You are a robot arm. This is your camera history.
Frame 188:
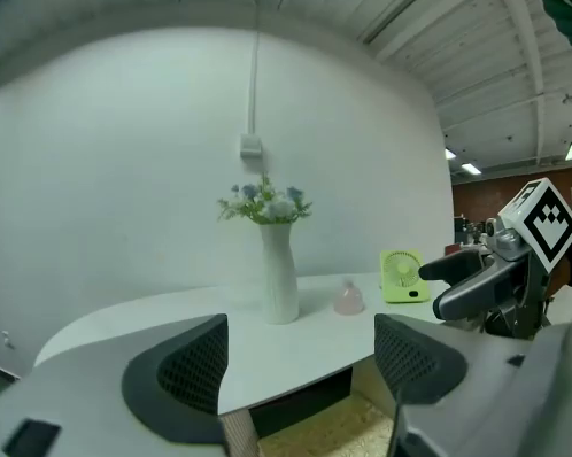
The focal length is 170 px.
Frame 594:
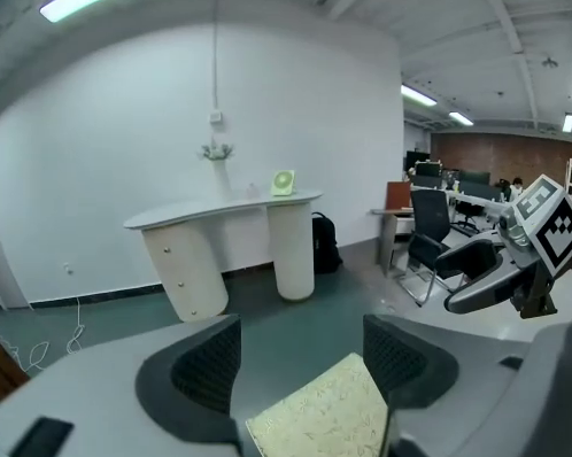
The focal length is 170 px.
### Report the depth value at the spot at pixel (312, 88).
Approx. 58.6 in

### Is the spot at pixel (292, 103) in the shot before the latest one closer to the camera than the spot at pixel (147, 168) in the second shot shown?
Yes

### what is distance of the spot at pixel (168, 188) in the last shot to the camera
Approx. 56.2 in

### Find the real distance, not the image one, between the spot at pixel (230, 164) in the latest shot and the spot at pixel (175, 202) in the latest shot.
Approx. 24.4 in

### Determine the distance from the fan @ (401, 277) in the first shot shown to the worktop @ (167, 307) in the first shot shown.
Approx. 27.9 in

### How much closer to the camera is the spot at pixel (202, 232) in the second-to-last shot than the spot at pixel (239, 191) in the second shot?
37.2 in

